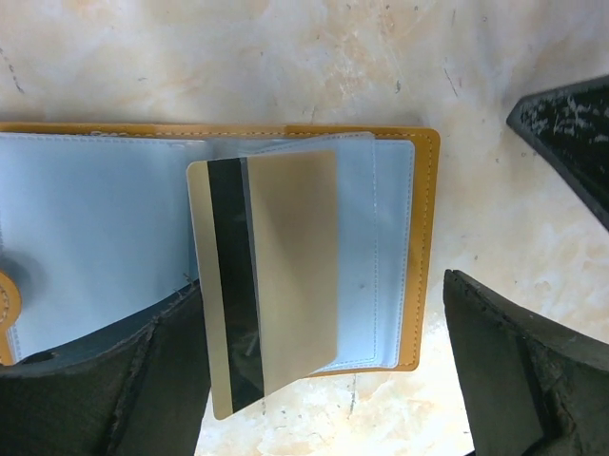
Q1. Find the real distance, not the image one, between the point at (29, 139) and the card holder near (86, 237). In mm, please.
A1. 33 millimetres

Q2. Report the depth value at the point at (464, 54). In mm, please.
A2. 151 millimetres

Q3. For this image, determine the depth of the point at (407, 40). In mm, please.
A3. 146 millimetres

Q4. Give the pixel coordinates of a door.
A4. Door not found

